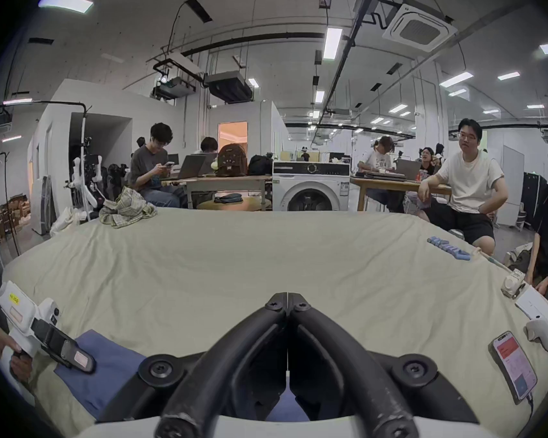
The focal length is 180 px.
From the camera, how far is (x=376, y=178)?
1.242m

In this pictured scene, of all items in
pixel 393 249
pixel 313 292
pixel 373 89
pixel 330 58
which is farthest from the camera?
pixel 373 89

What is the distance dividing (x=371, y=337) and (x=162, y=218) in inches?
39.17

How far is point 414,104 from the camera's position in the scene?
170.18 inches

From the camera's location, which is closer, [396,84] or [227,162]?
[227,162]

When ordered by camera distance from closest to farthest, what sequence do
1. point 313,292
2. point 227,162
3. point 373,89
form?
point 313,292 → point 227,162 → point 373,89

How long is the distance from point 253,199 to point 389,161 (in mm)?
1778

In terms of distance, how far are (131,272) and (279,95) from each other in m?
7.926

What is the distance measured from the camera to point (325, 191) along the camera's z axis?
1311 millimetres

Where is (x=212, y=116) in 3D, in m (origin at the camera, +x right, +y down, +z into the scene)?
(-2.257, -3.600, 5.653)

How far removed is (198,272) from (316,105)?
816.2 centimetres

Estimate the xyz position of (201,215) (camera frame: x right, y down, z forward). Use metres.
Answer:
(-0.388, -0.017, 0.930)

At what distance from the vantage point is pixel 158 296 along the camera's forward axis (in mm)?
309

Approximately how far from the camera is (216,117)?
18.614ft

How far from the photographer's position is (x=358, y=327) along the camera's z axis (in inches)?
9.59

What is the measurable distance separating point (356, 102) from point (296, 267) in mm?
8635

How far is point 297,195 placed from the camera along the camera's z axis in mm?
1374

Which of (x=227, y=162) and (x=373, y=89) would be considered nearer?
(x=227, y=162)

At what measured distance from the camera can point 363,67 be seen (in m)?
4.724

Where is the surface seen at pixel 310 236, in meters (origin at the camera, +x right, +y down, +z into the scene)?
(0.125, 0.061, 0.629)

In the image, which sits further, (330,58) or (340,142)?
(340,142)

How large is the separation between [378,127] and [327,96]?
257.8 cm

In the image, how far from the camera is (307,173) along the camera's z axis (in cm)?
128.7
